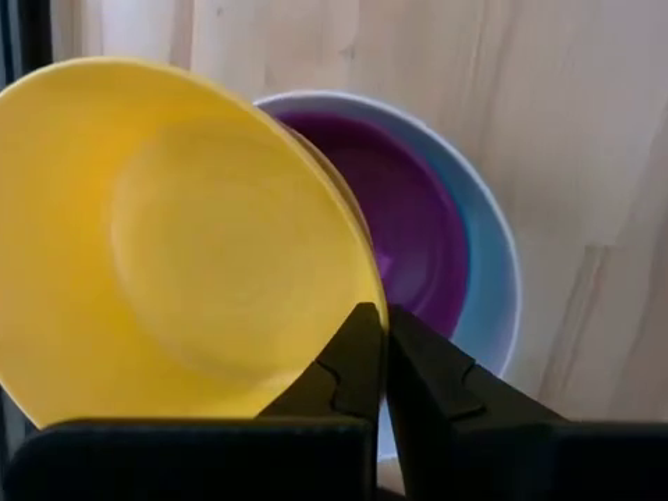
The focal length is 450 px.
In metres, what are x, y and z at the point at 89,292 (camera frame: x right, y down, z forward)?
(-0.081, 0.014, 0.150)

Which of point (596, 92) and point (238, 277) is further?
point (596, 92)

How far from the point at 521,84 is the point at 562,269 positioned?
85 mm

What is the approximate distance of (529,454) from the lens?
0.040 m

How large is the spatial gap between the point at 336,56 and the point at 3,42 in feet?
0.665

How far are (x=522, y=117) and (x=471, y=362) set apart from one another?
15.5cm

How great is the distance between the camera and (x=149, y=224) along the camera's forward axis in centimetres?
14.6

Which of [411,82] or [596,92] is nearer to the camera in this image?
[596,92]

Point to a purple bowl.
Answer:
[409,221]

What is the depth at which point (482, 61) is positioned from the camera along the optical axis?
0.195 meters

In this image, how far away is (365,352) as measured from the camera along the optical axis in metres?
0.078

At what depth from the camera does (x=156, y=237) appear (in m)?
0.147

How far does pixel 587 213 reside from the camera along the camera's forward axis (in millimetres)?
196

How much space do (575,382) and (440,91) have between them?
0.153 metres

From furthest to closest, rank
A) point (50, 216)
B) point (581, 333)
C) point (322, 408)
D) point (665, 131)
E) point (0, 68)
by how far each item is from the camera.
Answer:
point (0, 68) > point (581, 333) > point (665, 131) > point (50, 216) > point (322, 408)

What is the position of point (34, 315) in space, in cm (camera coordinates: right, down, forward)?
(-9.3, 2.0, 13.9)

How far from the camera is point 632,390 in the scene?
0.682ft

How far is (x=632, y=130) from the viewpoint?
183mm
